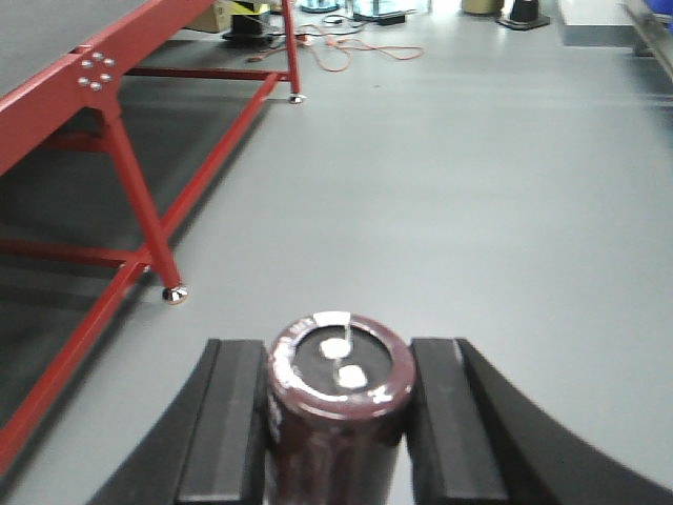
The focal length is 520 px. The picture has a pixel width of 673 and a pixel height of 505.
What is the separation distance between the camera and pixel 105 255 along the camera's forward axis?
59.66 inches

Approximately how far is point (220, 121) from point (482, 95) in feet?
4.059

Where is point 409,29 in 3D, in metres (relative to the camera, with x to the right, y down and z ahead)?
(0.433, -1.262, 3.133)

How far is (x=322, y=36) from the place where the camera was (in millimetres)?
3146

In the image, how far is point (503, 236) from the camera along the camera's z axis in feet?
5.565

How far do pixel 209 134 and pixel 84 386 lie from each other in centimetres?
129.9

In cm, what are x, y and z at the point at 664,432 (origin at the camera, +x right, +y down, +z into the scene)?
(73.5, 44.0, 117.2)

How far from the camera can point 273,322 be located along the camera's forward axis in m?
1.482

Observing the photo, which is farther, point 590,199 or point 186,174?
point 186,174

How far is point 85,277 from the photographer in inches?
65.46

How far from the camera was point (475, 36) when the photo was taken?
2992 millimetres

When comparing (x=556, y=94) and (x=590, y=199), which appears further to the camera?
(x=556, y=94)

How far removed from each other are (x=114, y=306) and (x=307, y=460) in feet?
4.705

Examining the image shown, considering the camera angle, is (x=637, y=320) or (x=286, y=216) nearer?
(x=637, y=320)

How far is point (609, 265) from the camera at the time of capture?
1567 millimetres

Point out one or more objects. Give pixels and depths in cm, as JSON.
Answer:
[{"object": "capacitor", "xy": [340, 395], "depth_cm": 10.9}]

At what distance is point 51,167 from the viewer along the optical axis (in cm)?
220.4

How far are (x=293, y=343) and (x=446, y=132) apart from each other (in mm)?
2204
